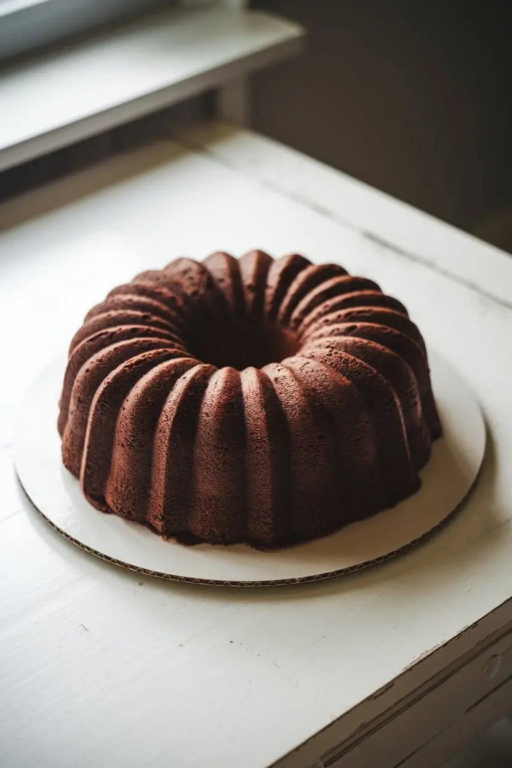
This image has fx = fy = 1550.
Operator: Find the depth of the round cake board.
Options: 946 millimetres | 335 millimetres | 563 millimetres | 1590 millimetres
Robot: 946 millimetres
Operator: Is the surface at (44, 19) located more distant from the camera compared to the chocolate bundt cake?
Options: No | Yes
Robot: Yes
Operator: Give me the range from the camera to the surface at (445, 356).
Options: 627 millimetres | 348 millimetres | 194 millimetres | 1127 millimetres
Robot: 1127 millimetres
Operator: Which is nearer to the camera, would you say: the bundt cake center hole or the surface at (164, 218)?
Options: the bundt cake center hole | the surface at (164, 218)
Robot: the bundt cake center hole
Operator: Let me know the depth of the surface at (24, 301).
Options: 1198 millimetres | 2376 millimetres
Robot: 1198 millimetres
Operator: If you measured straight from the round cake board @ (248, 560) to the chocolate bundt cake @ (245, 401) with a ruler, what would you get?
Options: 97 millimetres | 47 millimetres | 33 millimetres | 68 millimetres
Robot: 97 millimetres
